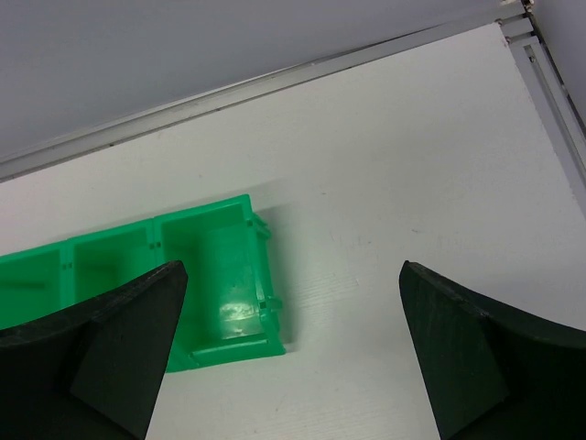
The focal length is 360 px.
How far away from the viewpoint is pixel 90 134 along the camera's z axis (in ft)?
1.811

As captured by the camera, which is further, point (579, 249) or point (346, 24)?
point (346, 24)

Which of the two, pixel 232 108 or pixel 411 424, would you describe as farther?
pixel 232 108

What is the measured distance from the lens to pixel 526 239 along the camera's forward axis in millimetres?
400

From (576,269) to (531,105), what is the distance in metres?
0.198

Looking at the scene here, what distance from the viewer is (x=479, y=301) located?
96 mm

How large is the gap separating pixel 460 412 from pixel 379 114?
42.7cm

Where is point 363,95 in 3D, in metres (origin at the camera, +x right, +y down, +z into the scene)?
(0.098, -0.164, 0.481)

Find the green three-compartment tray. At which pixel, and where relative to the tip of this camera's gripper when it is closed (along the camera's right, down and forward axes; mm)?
(114,261), offset (-240, 39, 344)

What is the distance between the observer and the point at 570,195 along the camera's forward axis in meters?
0.400

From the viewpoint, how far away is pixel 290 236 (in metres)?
0.462

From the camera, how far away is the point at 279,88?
1.663 feet

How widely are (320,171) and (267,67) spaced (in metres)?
0.166

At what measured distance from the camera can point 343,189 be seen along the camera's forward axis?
460 millimetres

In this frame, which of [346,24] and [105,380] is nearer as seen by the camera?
[105,380]

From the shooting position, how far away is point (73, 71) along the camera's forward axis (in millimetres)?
434

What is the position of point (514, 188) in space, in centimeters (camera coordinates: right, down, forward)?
(26.1, -3.5, 41.5)

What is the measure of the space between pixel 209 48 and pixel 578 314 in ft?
1.681
